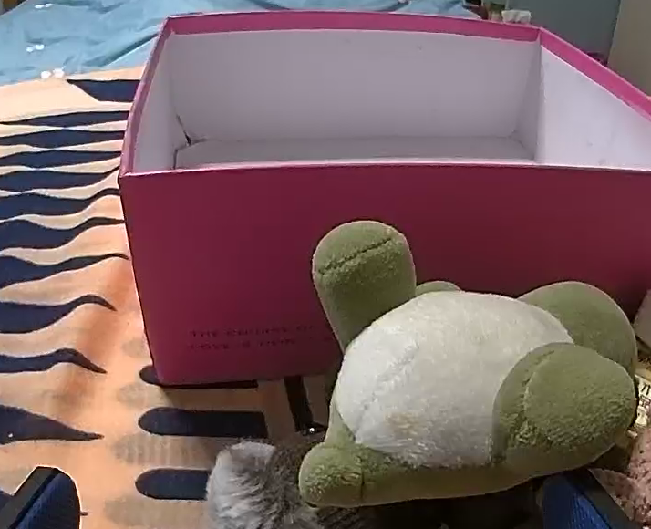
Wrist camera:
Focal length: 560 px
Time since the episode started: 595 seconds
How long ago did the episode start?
The episode started 595 seconds ago.
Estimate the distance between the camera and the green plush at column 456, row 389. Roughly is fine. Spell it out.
eleven centimetres
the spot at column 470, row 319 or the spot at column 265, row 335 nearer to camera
the spot at column 470, row 319
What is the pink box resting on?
The pink box is resting on a patterned orange and dark blue cloth.
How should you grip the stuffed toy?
Gently, around its soft body
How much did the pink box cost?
I can't tell the price of the pink box from a photo.
